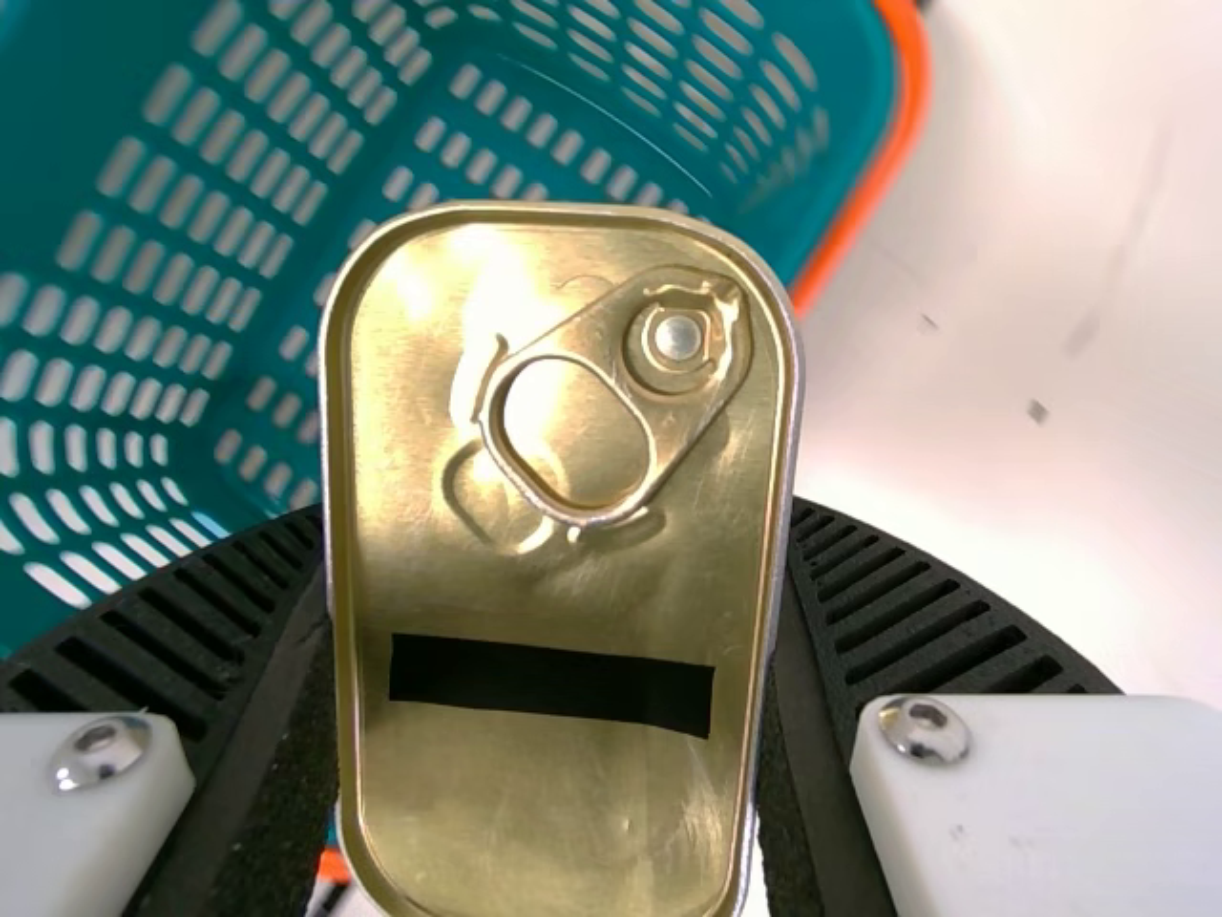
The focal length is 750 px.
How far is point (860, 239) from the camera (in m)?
0.304
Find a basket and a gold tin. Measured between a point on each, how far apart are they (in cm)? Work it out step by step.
Basket: pixel (201, 153), depth: about 32.4 cm
Gold tin: pixel (562, 386), depth: about 9.2 cm
Gap in the image plane: about 21.2 cm
Depth gap = 32.4 - 9.2 = 23.2 cm
Total distance = sqrt(gap in the image plane^2 + depth gap^2) = sqrt(21.2^2 + 23.2^2) = 31.4 cm
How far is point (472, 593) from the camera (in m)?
0.097
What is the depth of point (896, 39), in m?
0.249
